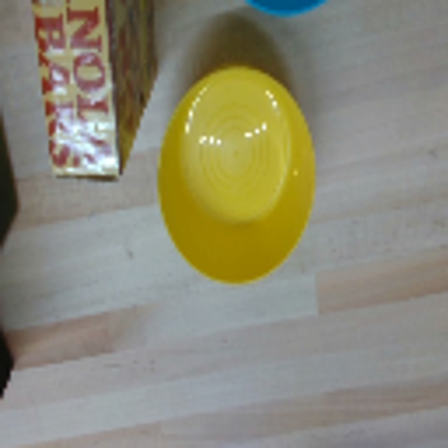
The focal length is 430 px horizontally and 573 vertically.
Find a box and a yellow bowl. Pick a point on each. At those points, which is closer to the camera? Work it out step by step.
Box: at (96, 89), depth ≈ 19.8 cm
Yellow bowl: at (239, 173), depth ≈ 34.1 cm
Compare the depths: 19.8 < 34.1
Closer to the camera: box
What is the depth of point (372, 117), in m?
0.337
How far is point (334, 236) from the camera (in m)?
0.373
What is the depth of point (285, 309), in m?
0.399
